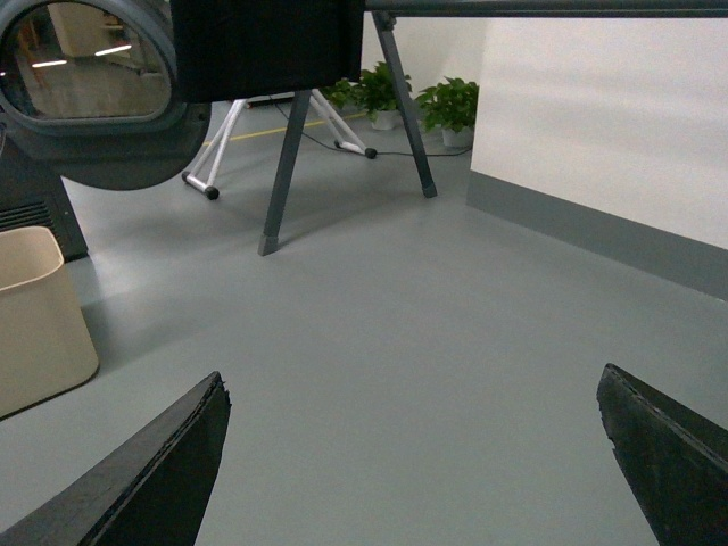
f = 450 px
What's the range from the camera to the spot at (171, 488)? A rough figure will do.
Answer:
Close to 8 cm.
Work out which of the spot at (257, 256) and the spot at (120, 488) is closer to the camera.
Answer:
That's the spot at (120, 488).
i need the depth for the spot at (175, 416)
A rough figure will do.
Answer:
The spot at (175, 416) sits about 8 cm away.
Find the distance between the spot at (171, 488) and the spot at (120, 488). A rough figure will do.
Answer:
Somewhere around 1 cm.
Give me the range from the camera to the spot at (106, 513). A rough figure will do.
Answer:
6 cm.
Is the spot at (145, 498) less than 10 cm from the camera?
Answer:
yes
